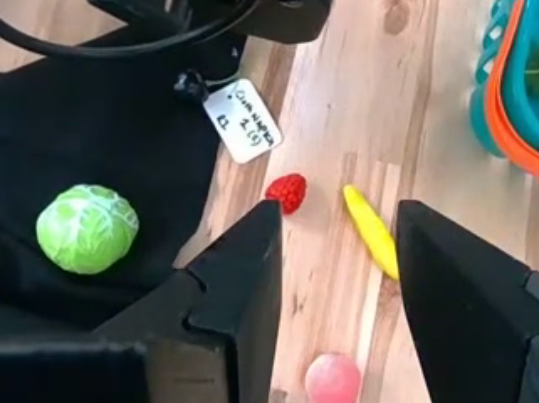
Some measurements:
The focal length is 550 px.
Q1. If the lime-green ball at (x=88, y=229) slid steadily leftward across the picture while the white tag at (x=247, y=116) stayed put, would their side-to-side gap shrink at first?
a: yes b: no
A1. b: no

Q2. Sweeping the gripper from the image's left edge toward its right edge, which object does it meet first, the white tag at (x=247, y=116) or the lime-green ball at (x=88, y=229)?
a: the white tag b: the lime-green ball
A2. b: the lime-green ball

